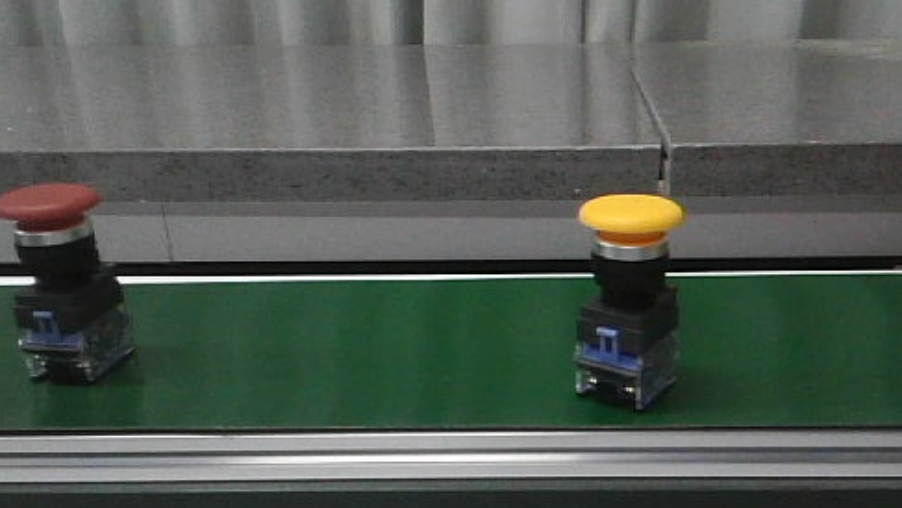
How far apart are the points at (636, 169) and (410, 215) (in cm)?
17.2
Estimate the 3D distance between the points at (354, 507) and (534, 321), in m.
0.118
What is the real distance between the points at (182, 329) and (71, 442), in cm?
9.0
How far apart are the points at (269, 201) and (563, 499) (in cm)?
38.1
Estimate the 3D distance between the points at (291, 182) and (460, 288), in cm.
25.0
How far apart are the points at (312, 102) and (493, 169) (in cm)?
72.5
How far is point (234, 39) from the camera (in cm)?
128.9
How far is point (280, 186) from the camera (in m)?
0.656
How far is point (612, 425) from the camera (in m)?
0.340
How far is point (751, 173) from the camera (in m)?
0.639
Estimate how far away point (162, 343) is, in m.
0.410
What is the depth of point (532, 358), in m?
0.392
